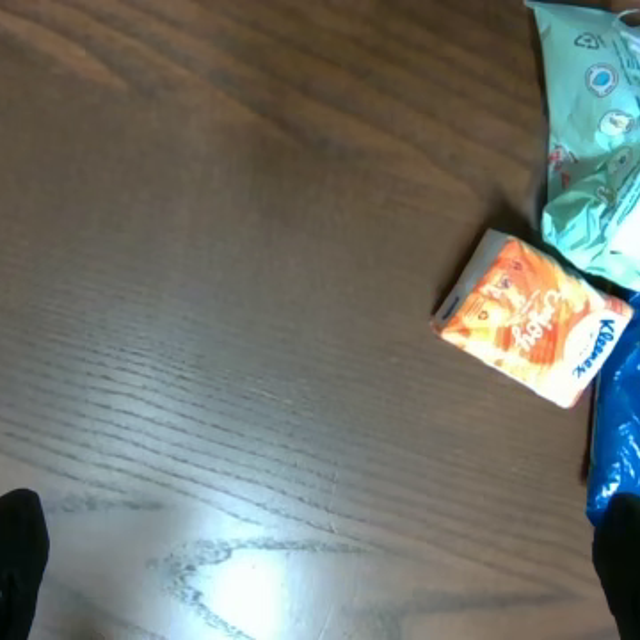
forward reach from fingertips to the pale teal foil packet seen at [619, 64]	17.9cm.
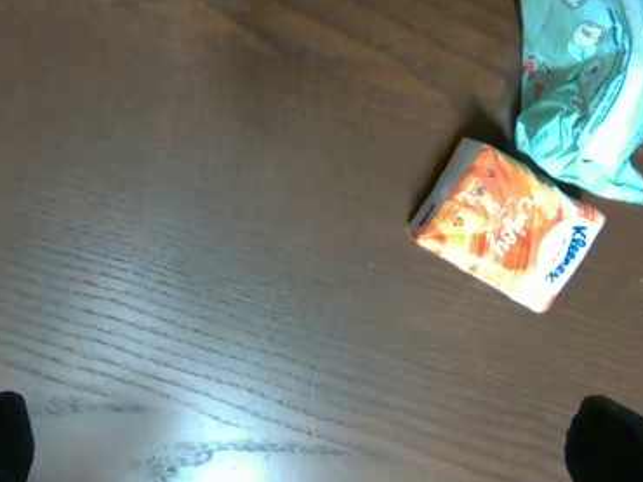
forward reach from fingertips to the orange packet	15.2cm.
